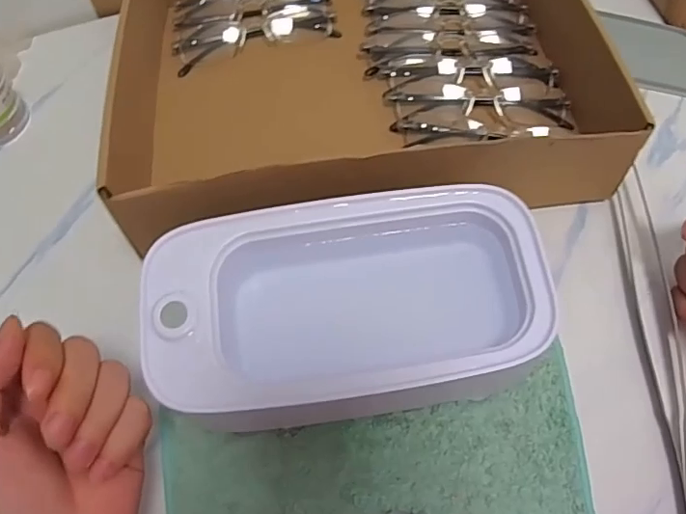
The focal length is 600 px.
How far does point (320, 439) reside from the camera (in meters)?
0.330

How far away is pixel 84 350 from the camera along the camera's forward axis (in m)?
0.256

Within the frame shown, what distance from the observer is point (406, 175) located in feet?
1.068

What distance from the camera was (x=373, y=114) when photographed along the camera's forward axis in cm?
42.0

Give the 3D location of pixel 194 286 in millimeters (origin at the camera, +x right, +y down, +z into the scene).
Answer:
(-76, 15, 296)

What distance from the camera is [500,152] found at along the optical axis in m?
0.324

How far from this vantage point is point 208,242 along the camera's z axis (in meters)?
0.306

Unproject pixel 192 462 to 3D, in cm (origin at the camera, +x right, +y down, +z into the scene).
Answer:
(-9.0, 12.0, 32.7)

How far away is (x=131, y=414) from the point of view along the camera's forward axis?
26.1cm

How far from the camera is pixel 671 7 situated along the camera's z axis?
1.480ft

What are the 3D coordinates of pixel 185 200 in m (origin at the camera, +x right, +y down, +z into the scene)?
(-0.086, -0.031, 0.314)

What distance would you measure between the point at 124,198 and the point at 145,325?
0.243ft

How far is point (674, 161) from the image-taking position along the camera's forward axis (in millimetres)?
402
